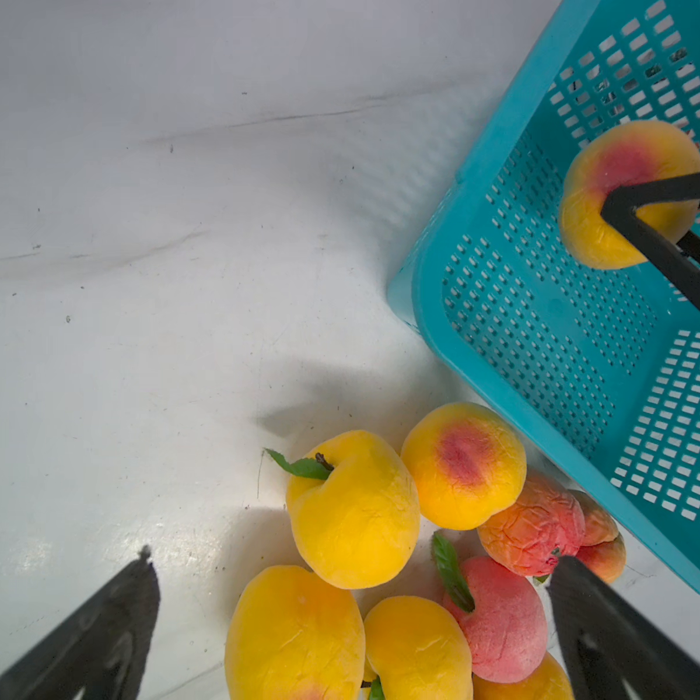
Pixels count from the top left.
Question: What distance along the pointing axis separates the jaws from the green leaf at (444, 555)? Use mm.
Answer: 138

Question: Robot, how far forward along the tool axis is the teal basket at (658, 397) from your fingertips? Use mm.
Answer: 248

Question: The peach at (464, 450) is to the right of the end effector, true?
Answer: yes

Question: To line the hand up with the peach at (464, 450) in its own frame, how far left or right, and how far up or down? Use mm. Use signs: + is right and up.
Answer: 72, -64

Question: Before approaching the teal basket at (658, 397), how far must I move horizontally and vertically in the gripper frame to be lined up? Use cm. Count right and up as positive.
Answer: 29.9, -11.6

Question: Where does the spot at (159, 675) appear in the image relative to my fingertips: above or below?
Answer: below

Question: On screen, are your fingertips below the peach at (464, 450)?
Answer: yes

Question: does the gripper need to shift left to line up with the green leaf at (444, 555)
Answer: no

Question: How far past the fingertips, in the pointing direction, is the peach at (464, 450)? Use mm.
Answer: 117

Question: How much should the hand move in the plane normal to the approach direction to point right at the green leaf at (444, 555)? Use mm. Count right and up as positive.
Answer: 80, -177

